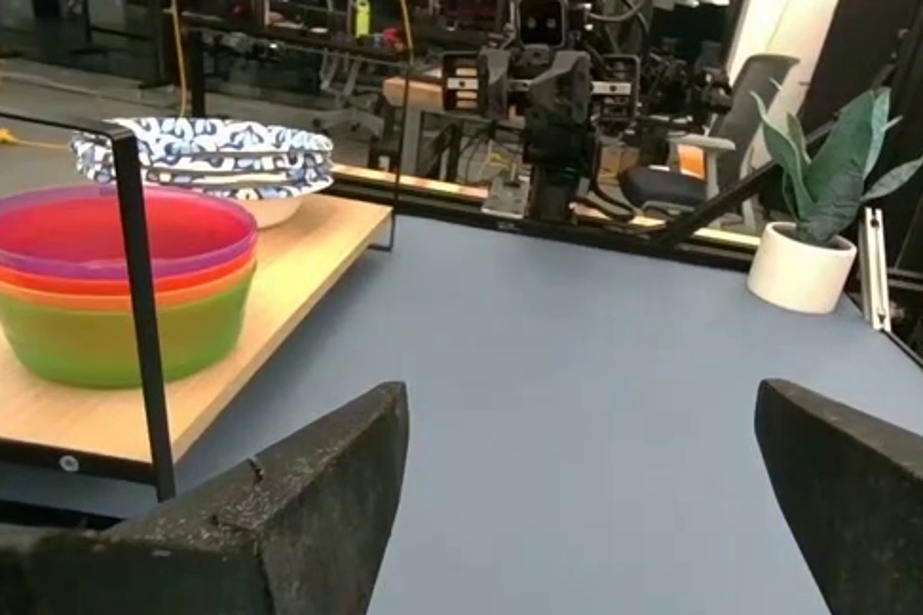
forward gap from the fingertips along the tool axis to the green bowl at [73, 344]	161 mm.
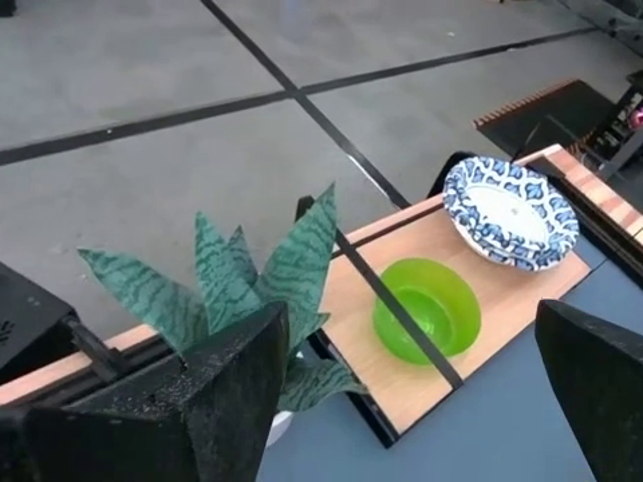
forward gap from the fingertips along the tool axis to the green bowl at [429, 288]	393 mm.
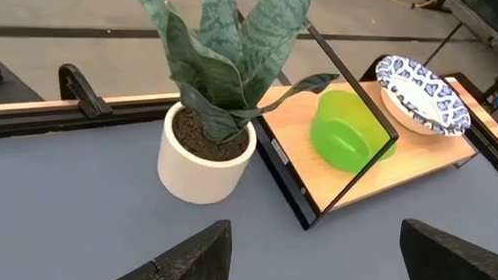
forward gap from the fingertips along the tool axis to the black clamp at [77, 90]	269 mm.
